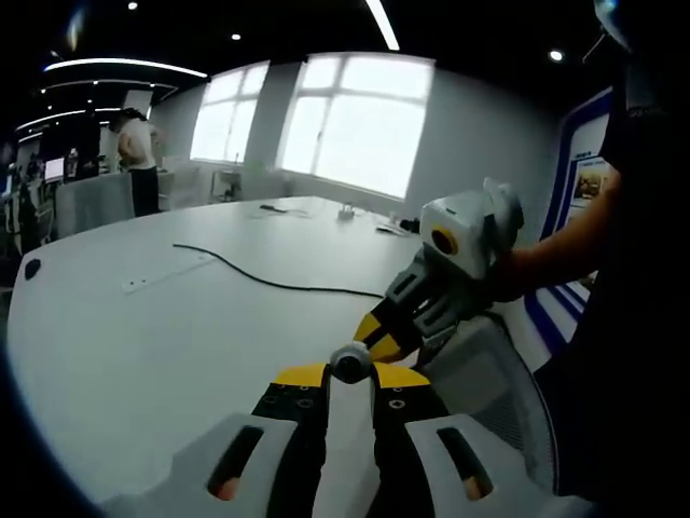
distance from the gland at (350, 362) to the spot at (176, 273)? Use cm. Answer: That's roughly 55 centimeters.
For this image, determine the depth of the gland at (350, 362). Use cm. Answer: About 11 centimeters from the camera.
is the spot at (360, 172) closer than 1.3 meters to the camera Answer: No
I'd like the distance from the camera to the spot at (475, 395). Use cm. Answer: It's about 24 centimeters away.
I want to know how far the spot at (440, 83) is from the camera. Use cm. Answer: 179 centimeters, roughly.
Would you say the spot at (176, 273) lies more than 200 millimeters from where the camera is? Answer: Yes
